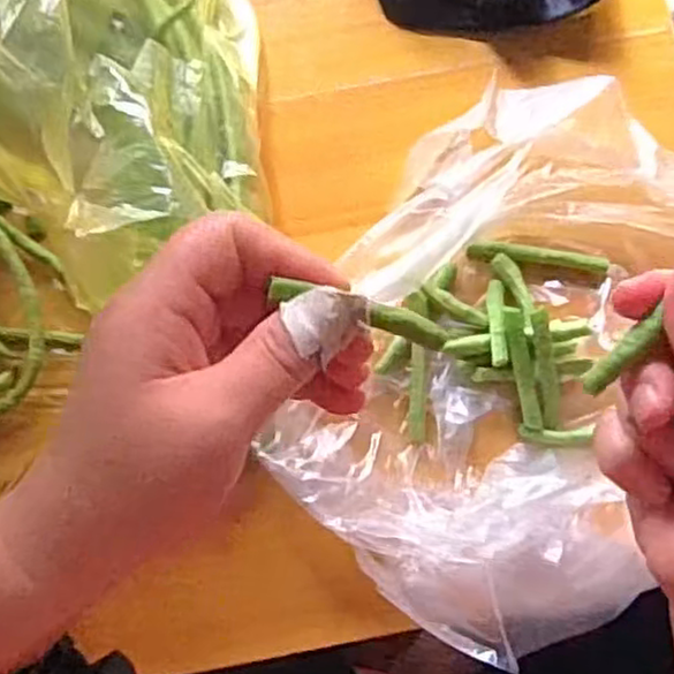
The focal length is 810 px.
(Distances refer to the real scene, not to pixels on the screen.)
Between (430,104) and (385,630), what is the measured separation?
28.6 centimetres

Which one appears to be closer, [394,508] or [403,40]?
[394,508]

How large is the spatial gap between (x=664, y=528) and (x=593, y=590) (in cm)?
7.3

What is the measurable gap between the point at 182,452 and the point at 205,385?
21 mm

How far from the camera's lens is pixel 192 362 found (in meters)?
0.249

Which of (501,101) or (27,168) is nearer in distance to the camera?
(27,168)

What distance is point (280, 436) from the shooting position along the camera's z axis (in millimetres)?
394

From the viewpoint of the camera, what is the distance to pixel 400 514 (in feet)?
1.279

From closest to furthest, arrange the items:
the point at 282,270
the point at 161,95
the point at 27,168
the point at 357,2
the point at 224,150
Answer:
the point at 282,270
the point at 27,168
the point at 161,95
the point at 224,150
the point at 357,2

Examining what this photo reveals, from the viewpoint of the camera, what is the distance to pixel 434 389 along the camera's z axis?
413 millimetres

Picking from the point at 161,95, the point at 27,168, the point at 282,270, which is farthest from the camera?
the point at 161,95

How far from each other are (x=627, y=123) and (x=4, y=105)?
0.299 metres

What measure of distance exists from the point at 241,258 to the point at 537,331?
0.621 ft

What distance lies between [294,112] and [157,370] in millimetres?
266

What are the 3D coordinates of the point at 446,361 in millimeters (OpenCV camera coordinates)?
(57, 13, 415)

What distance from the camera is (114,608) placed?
0.383 metres

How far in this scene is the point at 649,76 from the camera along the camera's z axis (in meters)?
0.459

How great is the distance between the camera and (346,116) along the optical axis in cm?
46.4

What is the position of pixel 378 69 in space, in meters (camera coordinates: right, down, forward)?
(0.024, -0.153, 0.469)

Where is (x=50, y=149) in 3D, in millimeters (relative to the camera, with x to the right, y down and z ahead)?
(-117, -76, 335)

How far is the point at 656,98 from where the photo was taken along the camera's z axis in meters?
0.456

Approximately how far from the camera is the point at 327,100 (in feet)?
1.528

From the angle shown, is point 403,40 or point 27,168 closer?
point 27,168
